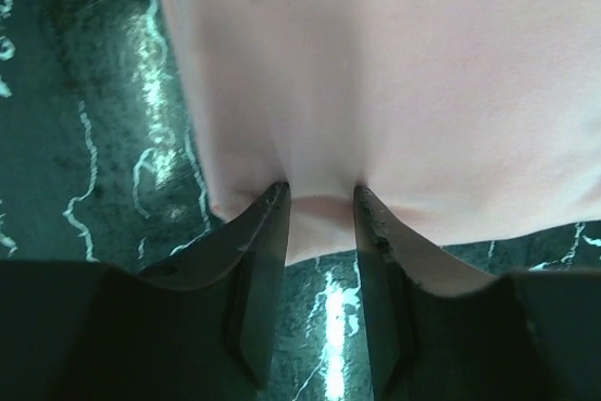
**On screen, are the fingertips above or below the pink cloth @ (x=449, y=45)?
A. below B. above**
A.

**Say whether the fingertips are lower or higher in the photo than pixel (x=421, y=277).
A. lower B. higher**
B.

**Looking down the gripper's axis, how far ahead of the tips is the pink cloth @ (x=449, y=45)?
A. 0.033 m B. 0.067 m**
A.

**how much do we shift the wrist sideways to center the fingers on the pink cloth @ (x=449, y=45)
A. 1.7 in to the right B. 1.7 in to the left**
A.

